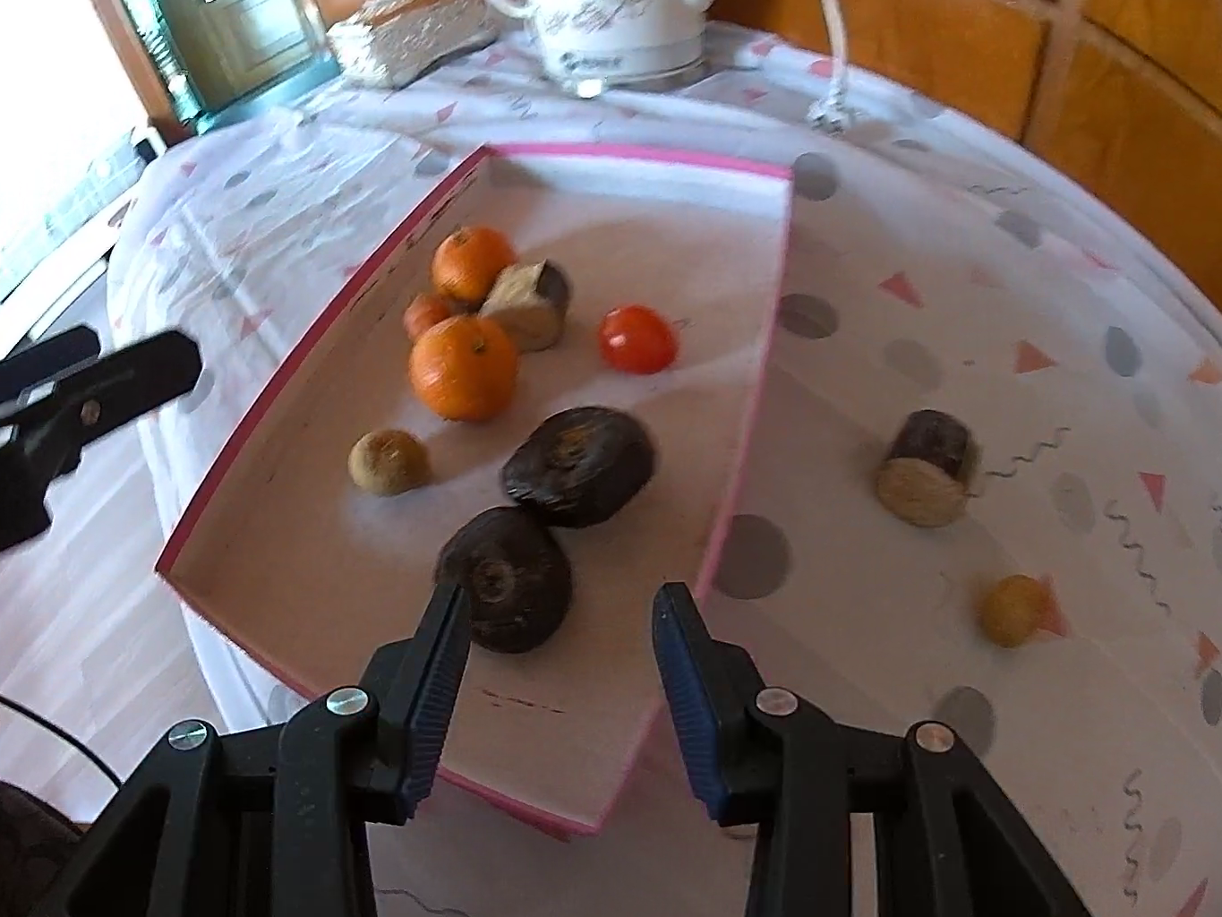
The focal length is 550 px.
Please say whether the tomato at [636, 339] appears left or right of the small brown fruit at [388, 462] in the photo.
Answer:
right
For the small yellow fruit at [1013, 609] to reach the cloth at [974, 253], which depth direction relative to the camera is needed: farther or closer?
Answer:
farther
To reach the tray at [320, 541], which vertical direction in the picture must the cut stub at [528, 304] travel?
Answer:
down
